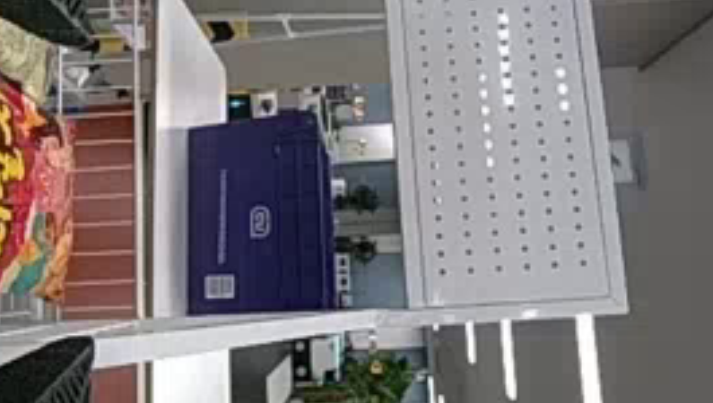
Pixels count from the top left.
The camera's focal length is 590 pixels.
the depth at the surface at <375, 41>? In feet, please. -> approximately 8.0 feet
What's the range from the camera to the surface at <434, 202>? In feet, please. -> approximately 1.7 feet
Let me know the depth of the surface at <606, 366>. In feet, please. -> approximately 11.7 feet
